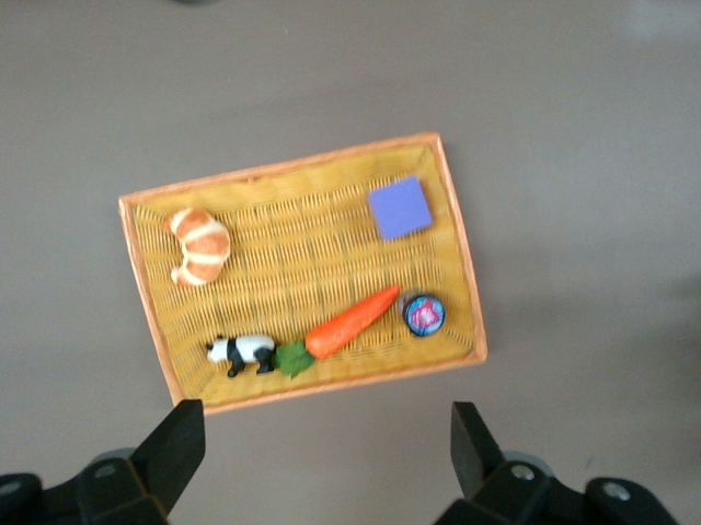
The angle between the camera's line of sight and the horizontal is 87 degrees.
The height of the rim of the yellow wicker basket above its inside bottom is 6.2 cm.
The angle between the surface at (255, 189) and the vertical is 25 degrees.
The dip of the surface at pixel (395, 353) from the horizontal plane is 46 degrees.
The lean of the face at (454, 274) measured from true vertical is 22 degrees.
